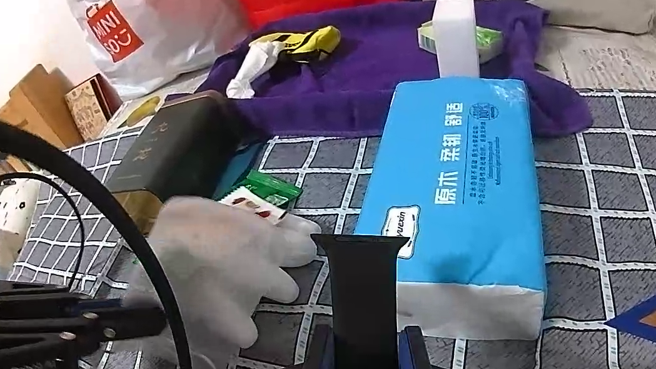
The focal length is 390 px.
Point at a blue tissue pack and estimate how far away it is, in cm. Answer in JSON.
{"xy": [453, 214], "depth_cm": 16.5}
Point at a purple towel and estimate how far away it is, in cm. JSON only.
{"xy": [372, 77], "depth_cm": 35.2}
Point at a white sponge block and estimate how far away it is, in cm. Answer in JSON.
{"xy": [456, 39], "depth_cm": 24.3}
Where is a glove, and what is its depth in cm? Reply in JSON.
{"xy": [228, 264], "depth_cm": 21.0}
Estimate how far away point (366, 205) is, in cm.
18.7
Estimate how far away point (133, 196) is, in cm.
25.5
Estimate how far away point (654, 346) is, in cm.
15.1
